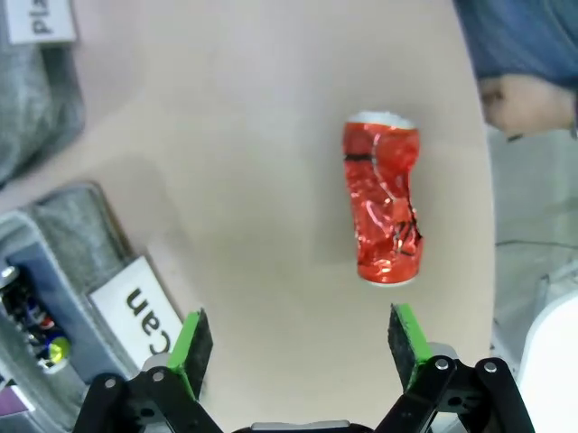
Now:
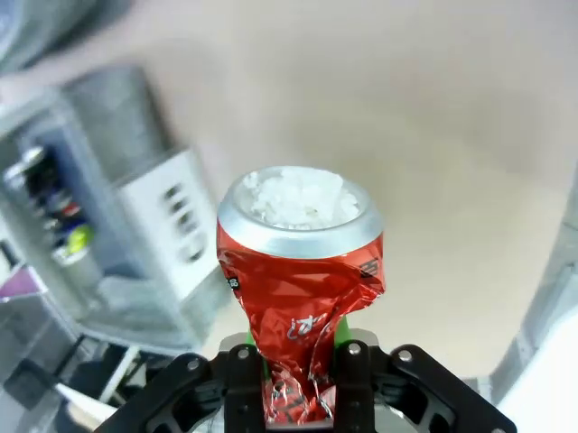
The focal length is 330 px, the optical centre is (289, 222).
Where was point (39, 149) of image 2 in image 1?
[11, 269]
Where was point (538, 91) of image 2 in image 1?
[433, 137]
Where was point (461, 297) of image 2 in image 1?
hidden
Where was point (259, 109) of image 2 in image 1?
[197, 213]
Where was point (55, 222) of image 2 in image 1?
[33, 335]
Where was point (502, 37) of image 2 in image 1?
[389, 101]
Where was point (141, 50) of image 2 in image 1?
[91, 173]
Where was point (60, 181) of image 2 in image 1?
[33, 298]
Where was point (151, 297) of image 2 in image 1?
hidden
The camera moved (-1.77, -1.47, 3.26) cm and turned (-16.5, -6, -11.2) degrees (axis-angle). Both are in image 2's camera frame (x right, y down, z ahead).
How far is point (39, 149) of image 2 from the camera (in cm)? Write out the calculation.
In image 1: (11, 269)
Lens distortion: too large to triangulate
Estimated depth ≈ 28.3 cm
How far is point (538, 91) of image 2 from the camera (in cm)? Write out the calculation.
In image 1: (433, 137)
Lens distortion: too large to triangulate
Estimated depth ≈ 17.4 cm
